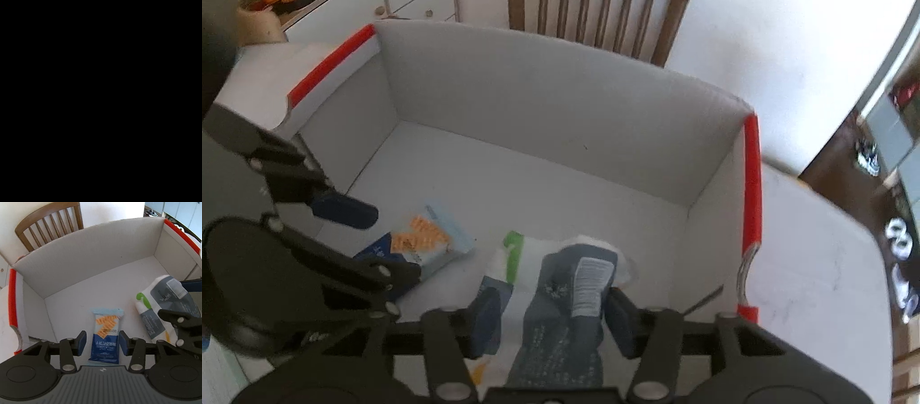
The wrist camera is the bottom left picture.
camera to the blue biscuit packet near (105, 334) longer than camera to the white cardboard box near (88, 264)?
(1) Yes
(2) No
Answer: 2
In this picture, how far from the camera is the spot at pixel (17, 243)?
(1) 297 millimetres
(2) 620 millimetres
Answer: 2
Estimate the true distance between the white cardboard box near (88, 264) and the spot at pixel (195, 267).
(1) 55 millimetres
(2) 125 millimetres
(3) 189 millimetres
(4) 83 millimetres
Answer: 3
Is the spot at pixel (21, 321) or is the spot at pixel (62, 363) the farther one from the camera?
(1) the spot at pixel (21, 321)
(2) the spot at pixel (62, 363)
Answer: 1
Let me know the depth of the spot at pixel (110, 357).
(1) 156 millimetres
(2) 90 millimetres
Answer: 1
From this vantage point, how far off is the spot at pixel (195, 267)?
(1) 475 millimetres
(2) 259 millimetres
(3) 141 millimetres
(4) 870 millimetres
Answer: 3
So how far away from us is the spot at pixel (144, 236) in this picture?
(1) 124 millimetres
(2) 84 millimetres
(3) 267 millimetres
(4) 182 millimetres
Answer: 4
